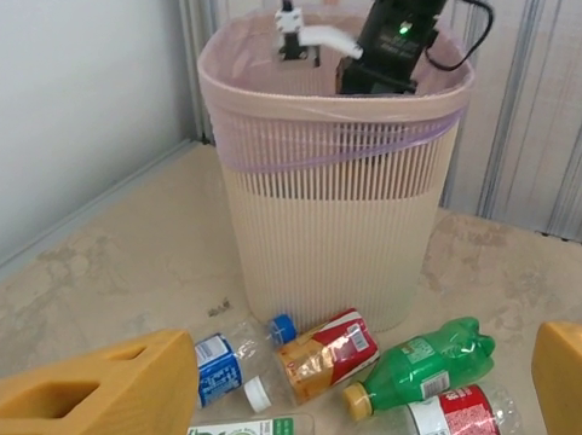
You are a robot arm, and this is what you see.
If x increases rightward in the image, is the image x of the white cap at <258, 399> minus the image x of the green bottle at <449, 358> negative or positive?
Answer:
negative
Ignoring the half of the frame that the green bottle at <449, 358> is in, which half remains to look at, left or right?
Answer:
left
